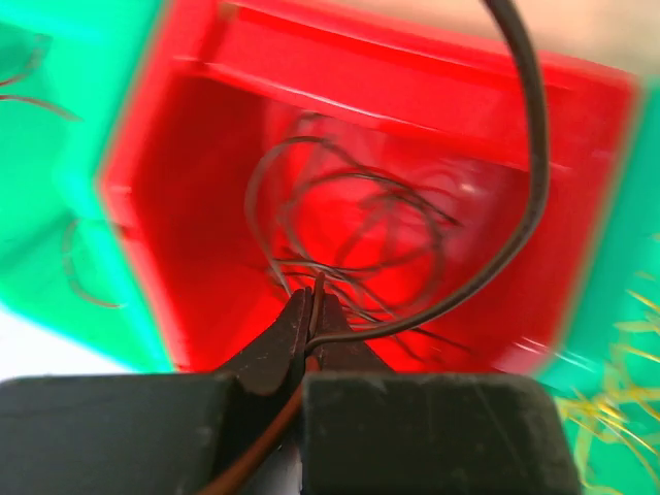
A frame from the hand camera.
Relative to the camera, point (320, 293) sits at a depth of 0.14 metres.
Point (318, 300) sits 0.13 metres from the camera.
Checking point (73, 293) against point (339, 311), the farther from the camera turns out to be point (73, 293).
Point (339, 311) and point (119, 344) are 0.14 metres apart.
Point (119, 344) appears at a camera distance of 0.20 metres.
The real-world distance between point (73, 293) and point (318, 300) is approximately 0.16 metres.
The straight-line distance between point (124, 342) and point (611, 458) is 0.24 metres.
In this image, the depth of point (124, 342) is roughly 0.20 metres.
